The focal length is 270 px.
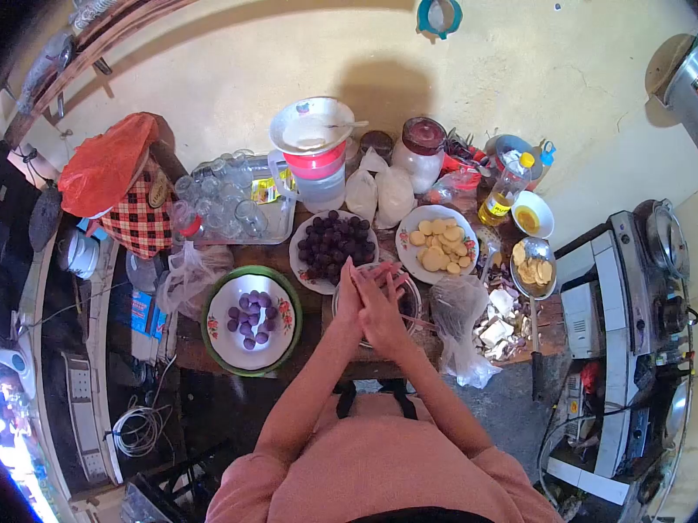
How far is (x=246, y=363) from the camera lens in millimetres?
523

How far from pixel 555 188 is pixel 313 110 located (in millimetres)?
901

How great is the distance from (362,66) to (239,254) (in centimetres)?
56.3

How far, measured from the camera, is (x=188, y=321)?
116.3cm

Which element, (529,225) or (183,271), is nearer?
(183,271)

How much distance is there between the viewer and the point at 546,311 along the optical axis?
1.965 feet

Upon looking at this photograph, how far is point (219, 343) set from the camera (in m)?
0.538

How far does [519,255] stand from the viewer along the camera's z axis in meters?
0.578

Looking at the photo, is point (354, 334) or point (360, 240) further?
point (360, 240)

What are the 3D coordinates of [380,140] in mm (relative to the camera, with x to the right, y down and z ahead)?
(78, -310, 638)

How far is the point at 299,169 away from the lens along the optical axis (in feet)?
1.749

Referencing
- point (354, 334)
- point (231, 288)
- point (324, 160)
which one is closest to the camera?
point (354, 334)

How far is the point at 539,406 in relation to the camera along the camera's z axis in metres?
1.170

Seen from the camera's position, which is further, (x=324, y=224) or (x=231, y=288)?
(x=324, y=224)

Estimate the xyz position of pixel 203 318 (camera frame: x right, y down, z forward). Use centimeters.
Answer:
(-34.2, 13.2, 55.3)

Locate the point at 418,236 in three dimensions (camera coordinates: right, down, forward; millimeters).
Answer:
(175, -64, 658)

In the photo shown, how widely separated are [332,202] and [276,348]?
36.8 centimetres

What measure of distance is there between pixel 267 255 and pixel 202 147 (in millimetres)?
425

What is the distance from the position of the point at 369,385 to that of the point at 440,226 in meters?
0.883

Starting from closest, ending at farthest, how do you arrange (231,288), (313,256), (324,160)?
(324,160) → (231,288) → (313,256)

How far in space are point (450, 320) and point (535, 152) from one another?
0.560 m

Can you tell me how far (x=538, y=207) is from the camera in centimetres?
64.8

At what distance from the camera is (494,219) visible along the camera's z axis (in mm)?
652
